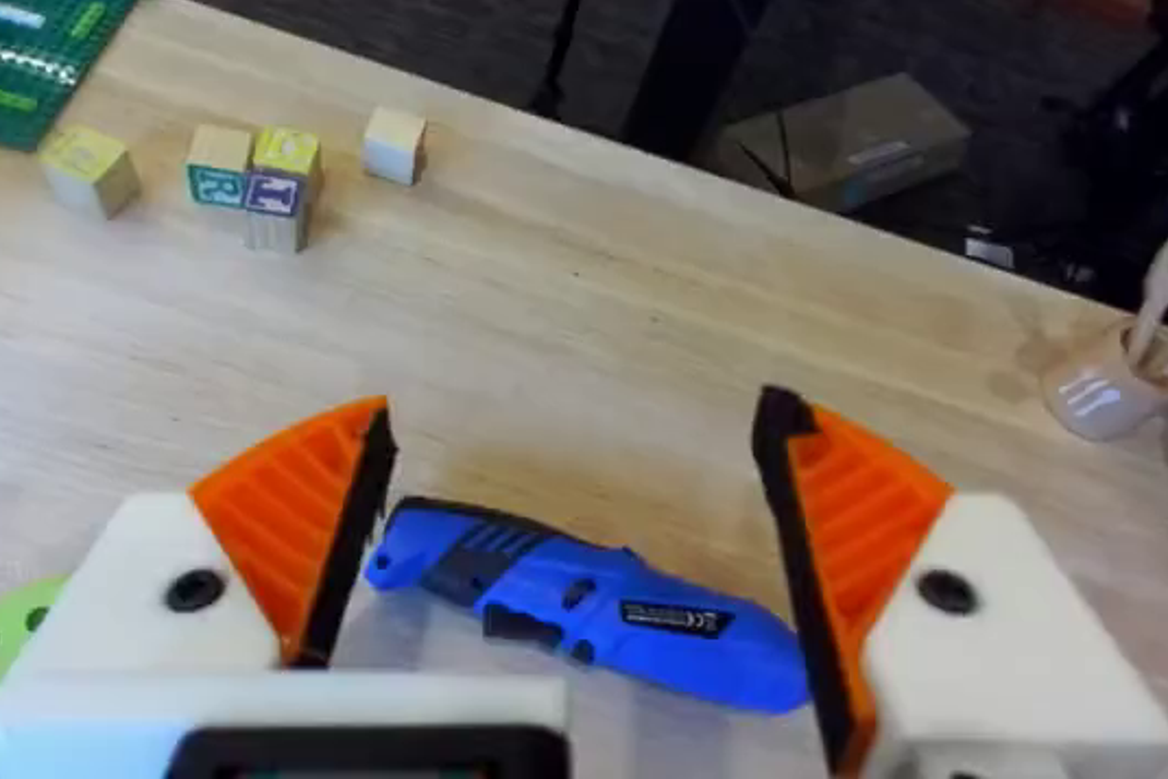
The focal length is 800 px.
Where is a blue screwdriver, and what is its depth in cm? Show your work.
Pixel: (588, 605)
Opposite edges: (580, 662), (615, 547)
Size in the image = sqrt((615 - 580)^2 + (662 - 547)^2) = 120 px
Actual size ≈ 5.0 cm
Distance = focal length * actual size / size in the image = 800 * 5.0 / 120 = 33.3 cm
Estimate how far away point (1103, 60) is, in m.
2.36
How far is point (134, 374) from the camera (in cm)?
37.8
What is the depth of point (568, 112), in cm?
176.3
